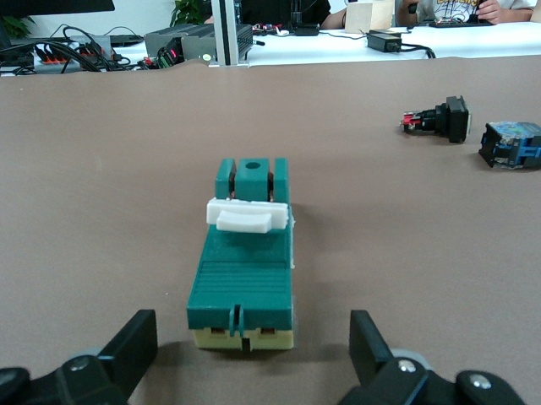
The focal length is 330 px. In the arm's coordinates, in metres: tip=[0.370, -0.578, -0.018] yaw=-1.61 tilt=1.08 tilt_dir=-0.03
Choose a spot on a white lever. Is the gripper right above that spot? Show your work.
White lever: at (243, 214)
Going straight down, the gripper lands at: (252, 329)
Gap right in the picture ≈ -0.002 m
Gap up in the picture ≈ 0.020 m
Picture right, in the arm's axes = (cos(yaw), sin(yaw)) = (cos(-1.61), sin(-1.61)) = (-0.039, -0.999)
Picture up, in the arm's axes = (-sin(yaw), cos(yaw)) = (0.999, -0.039)
Move = gap right · picture right + gap up · picture up = -0.002 · (-0.039, -0.999) + 0.020 · (0.999, -0.039) = (0.020, 0.001) m
Goal = tip + move = (0.370, -0.578) + (0.020, 0.001) = (0.390, -0.577) m
Distance to move = √(0.020² + 0.001²) = 0.02002 m
Lined up (within 0.02 m)? 0.02002 ≥ 0.02, so no
